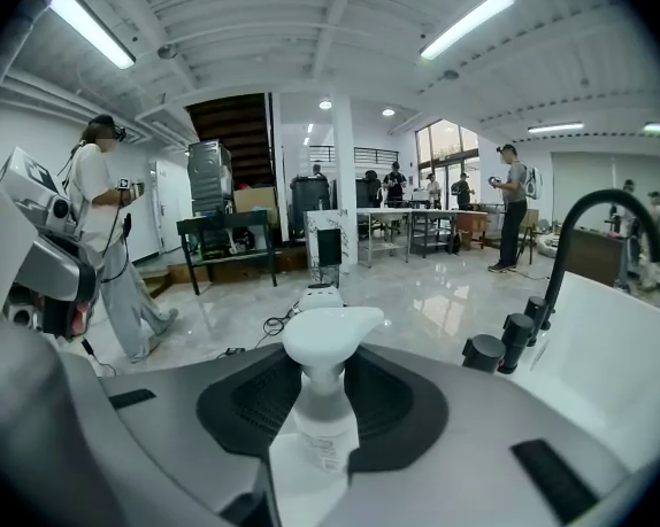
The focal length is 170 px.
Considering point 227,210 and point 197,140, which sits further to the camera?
point 197,140

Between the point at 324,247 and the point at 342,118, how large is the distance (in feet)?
5.977

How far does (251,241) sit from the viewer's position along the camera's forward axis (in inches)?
96.91

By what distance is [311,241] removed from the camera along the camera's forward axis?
188.7cm

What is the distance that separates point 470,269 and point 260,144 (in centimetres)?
412.4

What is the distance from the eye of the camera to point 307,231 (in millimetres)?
1998

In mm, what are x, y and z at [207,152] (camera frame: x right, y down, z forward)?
(-1716, -1559, 1850)

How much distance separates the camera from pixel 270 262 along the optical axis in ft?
6.128

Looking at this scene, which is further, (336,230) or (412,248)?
(412,248)

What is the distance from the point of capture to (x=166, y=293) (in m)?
1.726

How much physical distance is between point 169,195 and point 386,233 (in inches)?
186.73

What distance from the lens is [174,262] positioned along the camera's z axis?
208.6cm

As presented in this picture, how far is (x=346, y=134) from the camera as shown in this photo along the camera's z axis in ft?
6.675

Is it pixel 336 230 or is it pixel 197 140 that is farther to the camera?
pixel 197 140

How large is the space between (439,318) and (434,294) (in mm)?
408

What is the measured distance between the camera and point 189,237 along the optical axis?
2.500 meters

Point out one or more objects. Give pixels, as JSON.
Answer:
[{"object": "white pump bottle", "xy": [324, 354]}]

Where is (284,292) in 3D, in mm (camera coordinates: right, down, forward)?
(-479, 307, 1788)
